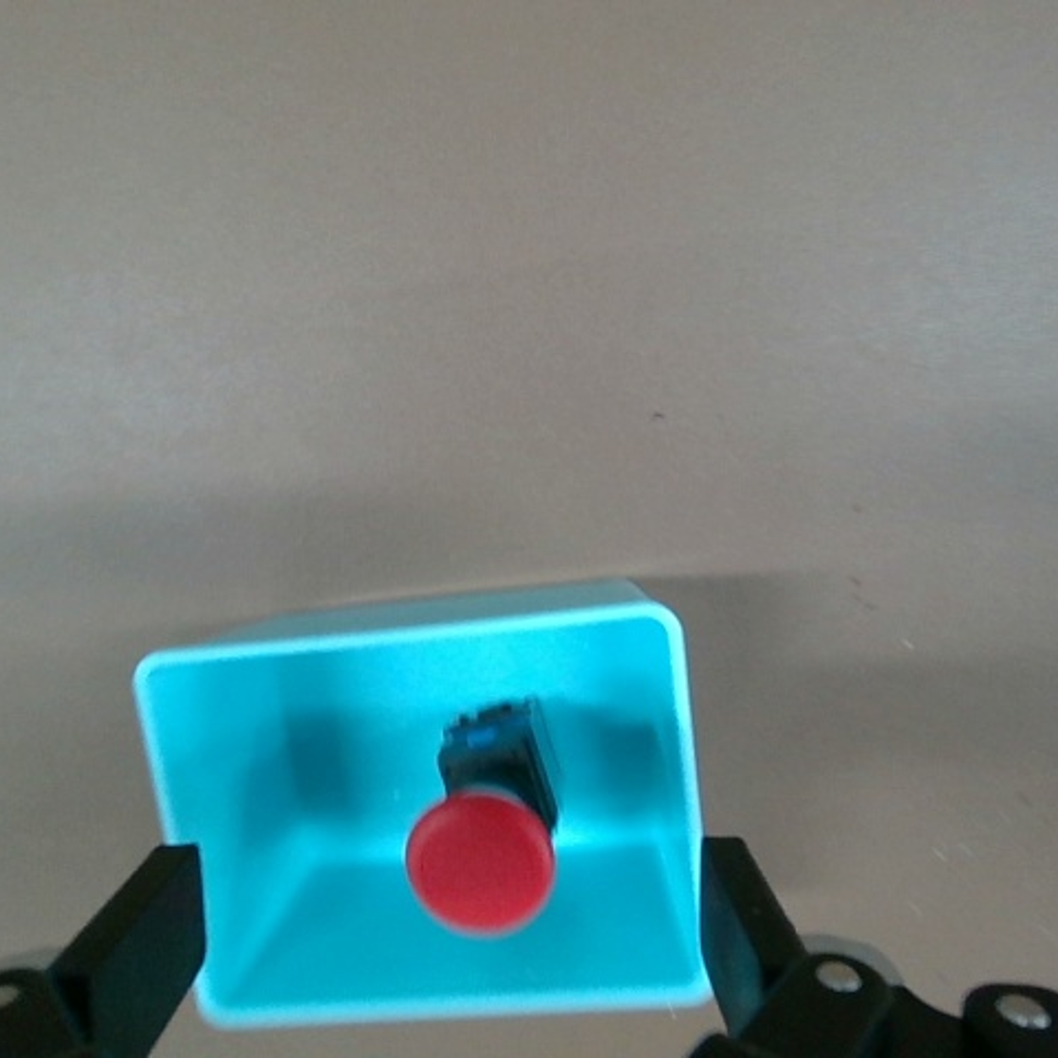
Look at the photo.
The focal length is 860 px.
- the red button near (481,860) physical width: 3.8 centimeters
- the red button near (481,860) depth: 21.5 centimeters
